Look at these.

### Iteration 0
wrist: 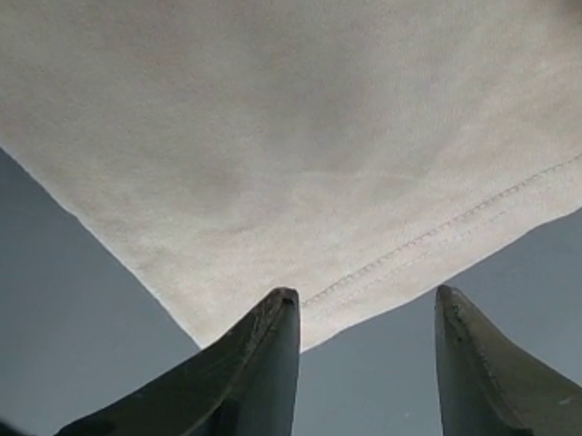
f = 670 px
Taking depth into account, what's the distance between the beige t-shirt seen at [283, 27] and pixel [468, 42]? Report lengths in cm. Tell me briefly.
approx 4.2 centimetres


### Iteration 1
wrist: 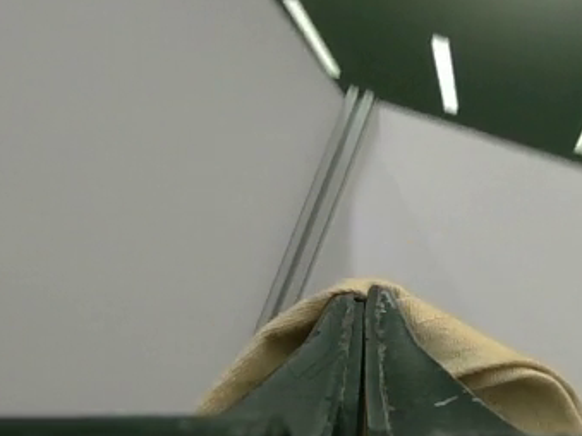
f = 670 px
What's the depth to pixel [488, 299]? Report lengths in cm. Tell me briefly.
Close to 72.0 centimetres.


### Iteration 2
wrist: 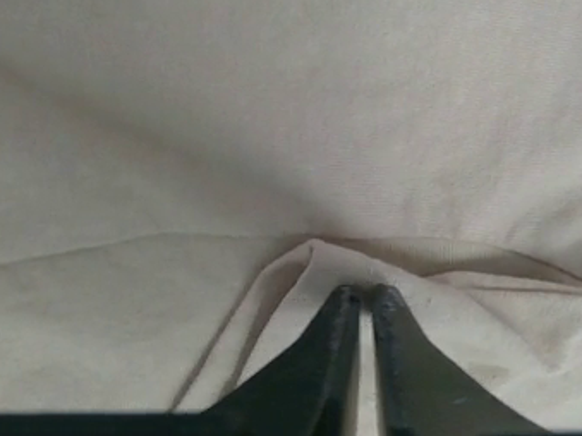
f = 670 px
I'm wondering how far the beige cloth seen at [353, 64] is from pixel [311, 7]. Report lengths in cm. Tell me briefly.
That's roughly 1.5 centimetres.

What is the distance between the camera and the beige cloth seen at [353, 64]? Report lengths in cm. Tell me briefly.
Somewhere near 14.8 centimetres.

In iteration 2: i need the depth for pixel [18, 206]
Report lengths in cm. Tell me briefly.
Looks like 14.7 centimetres.

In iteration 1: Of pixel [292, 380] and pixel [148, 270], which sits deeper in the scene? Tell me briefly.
I'd go with pixel [148, 270].

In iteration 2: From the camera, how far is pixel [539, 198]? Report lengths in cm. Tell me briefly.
Approximately 16.5 centimetres.

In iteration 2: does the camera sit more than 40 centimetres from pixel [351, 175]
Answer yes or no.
no

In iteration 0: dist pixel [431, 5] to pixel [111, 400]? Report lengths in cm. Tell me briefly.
I'd say 14.5 centimetres.

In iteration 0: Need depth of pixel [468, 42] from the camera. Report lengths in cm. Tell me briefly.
The camera is 14.6 centimetres from pixel [468, 42].

